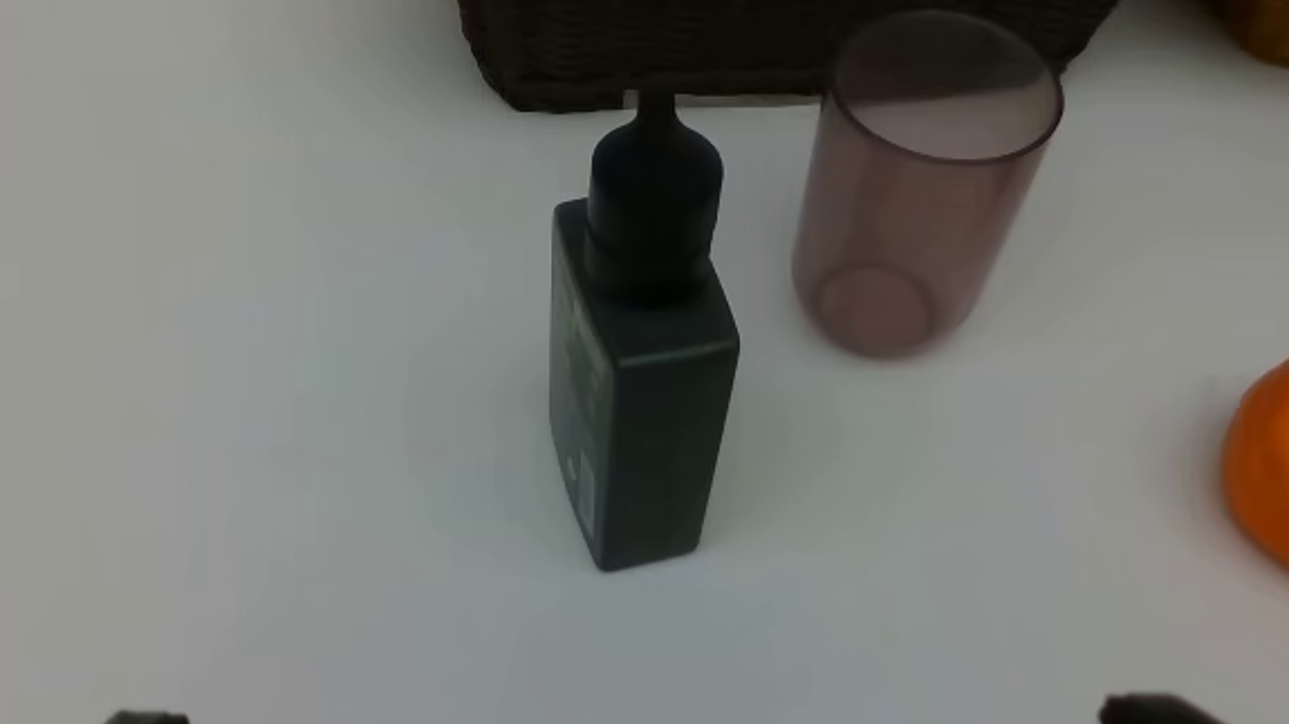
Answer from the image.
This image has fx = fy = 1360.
What is the true length of the mauve cup at (940, 117), not its size in pixels (mm)?
111 mm
What's the distance from my viewpoint to the mauve cup at (940, 117) (mm)?
414 mm
distance from camera to the orange at (1269, 435) (mm)?
404 mm
30 mm: is the mauve cup at (940, 117) wider than that? True or false?
True
